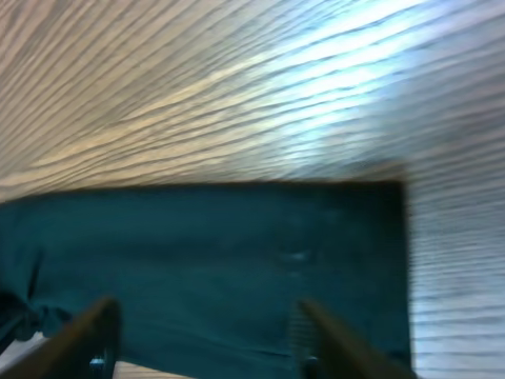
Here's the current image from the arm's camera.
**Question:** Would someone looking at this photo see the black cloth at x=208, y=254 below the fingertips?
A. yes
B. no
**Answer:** B

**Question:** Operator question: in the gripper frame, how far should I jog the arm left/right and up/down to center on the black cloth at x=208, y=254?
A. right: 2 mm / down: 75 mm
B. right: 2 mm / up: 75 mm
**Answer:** A

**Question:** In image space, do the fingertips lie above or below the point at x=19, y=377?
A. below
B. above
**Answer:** B

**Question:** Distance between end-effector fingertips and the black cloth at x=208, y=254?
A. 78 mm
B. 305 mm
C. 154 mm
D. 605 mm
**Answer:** C

